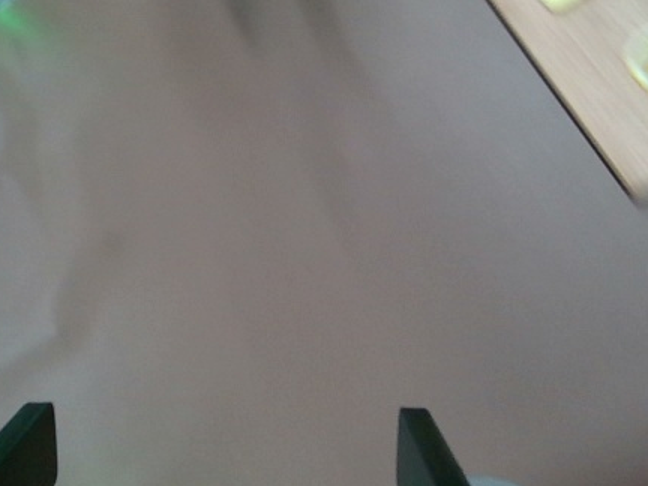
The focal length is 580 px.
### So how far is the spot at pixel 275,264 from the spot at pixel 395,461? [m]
0.228 meters or so.

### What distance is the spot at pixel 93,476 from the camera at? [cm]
The depth is 68.2 centimeters.

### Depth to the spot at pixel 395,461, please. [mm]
552 millimeters, roughly.

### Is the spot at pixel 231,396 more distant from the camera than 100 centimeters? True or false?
False

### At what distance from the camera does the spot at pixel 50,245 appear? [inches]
It's roughly 30.6 inches from the lens.

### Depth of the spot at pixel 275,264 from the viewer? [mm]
It's roughly 636 millimeters from the lens.

